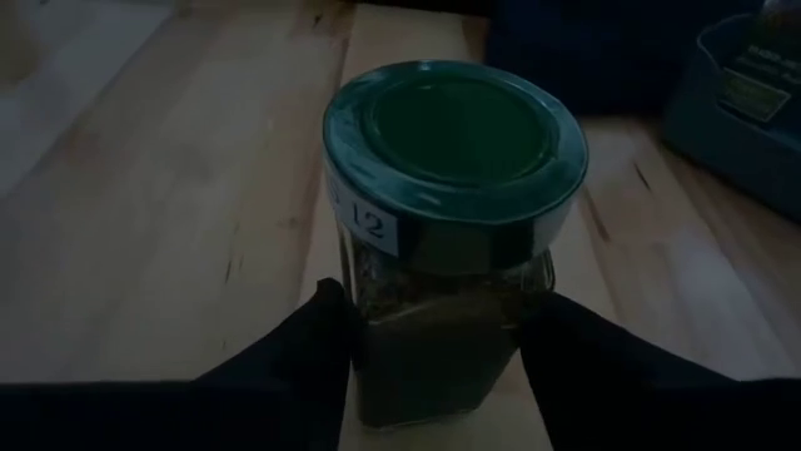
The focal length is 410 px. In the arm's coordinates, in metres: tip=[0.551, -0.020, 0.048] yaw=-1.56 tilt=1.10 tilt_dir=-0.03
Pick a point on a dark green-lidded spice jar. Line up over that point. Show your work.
Dark green-lidded spice jar: at (453, 138)
Spot straight below the gripper: (443, 297)
Offset right in the image ≈ -0.006 m (measured parallel to the ground, though from here the point appears right of the landing spot)
Offset up in the image ≈ -0.001 m
Image right, in the arm's axes = (cos(yaw), sin(yaw)) = (cos(-1.56), sin(-1.56)) = (0.011, -1.000)
Image up, in the arm's axes = (-sin(yaw), cos(yaw)) = (1.000, 0.011)
Move = offset right * image right + offset up * image up = -0.006 * (0.011, -1.000) + (-0.001) * (1.000, 0.011) = (-0.001, 0.006) m
New position = tip + move = (0.551, -0.020) + (-0.001, 0.006) = (0.550, -0.014) m
Distance to move = sqrt((-0.001)^2 + 0.006^2) = 0.006 m
Lined up already (within 0.02 m)? 0.006 < 0.02, so yes
